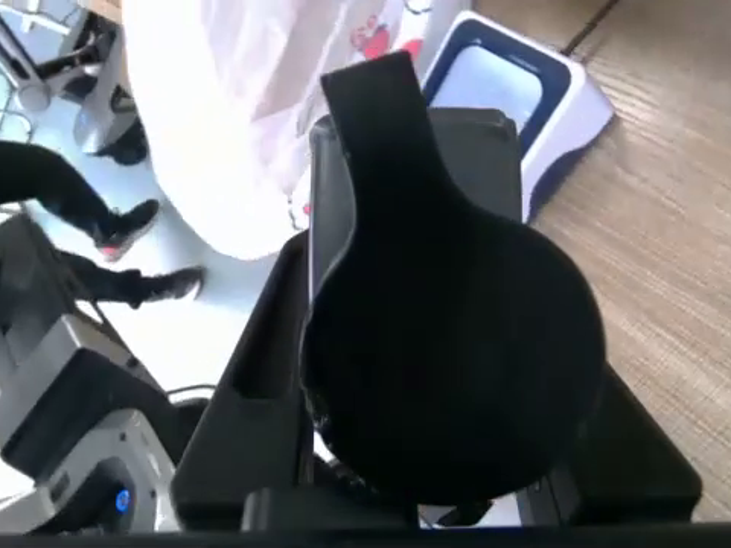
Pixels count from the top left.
From where the picture was taken, the point at (114, 145) is about 201 cm away.
A straight line from the point at (34, 276) to the point at (646, 390) would be 57 cm long.
Looking through the camera, the point at (34, 276) is about 53 cm away.
From the lens, the point at (672, 238) is about 29 cm away.
